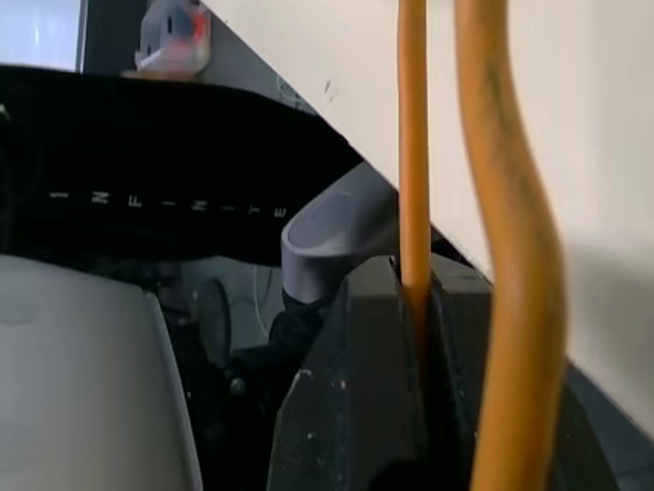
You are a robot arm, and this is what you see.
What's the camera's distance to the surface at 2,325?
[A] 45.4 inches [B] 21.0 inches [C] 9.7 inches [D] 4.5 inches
[C]
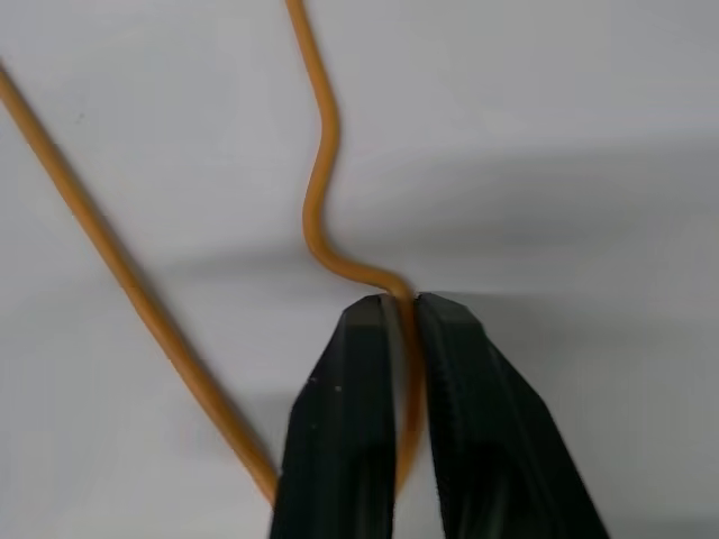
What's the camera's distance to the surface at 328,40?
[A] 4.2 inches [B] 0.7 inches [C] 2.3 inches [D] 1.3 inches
[A]
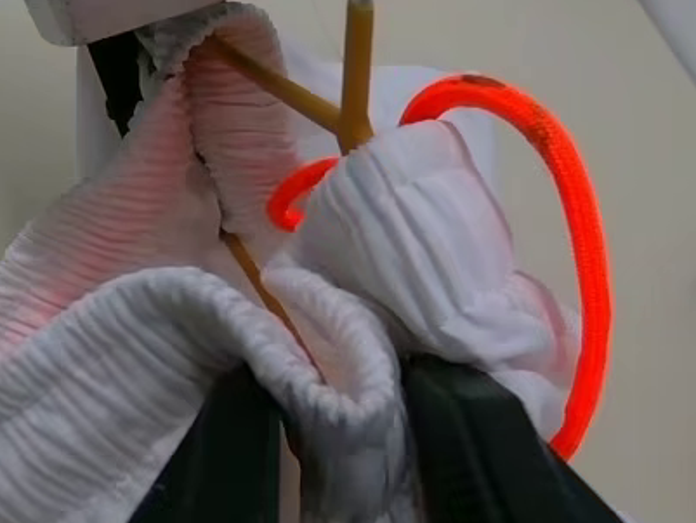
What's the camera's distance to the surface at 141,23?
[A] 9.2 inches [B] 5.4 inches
[B]
